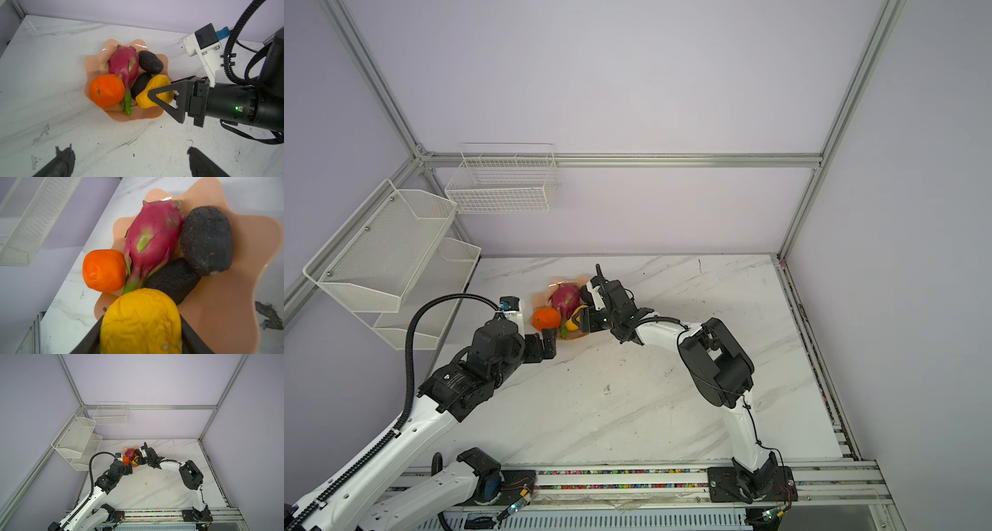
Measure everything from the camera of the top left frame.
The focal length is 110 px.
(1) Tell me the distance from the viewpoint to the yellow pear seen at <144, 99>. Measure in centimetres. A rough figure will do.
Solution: approx. 24 centimetres
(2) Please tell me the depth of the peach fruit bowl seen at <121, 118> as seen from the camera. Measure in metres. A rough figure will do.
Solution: approx. 0.26 metres
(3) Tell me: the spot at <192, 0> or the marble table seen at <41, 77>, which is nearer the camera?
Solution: the marble table seen at <41, 77>
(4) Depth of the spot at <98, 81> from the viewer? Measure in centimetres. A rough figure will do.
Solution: approx. 23 centimetres
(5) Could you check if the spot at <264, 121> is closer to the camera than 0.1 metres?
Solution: no
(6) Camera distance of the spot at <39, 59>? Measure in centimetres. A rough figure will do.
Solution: approx. 35 centimetres
